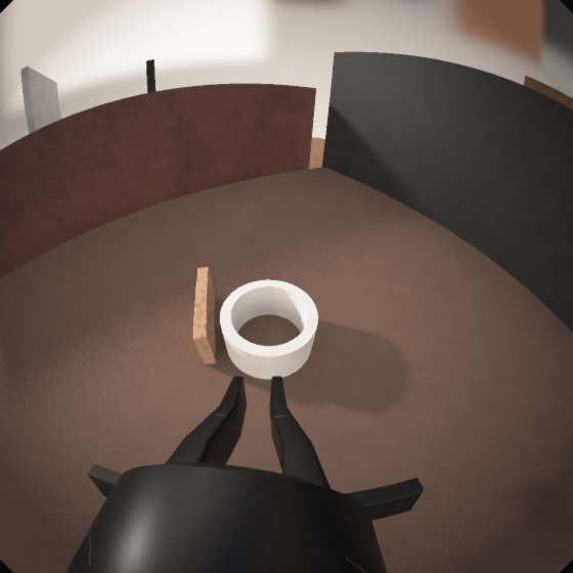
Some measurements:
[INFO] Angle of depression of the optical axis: 44 deg
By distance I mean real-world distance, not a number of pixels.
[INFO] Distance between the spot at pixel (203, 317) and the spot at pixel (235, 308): 3.9 cm
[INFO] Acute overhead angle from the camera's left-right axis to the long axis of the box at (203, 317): 78 deg
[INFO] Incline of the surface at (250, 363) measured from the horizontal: 90 deg
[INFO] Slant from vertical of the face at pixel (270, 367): 0 deg
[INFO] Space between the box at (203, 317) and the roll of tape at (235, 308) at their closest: 1.3 cm
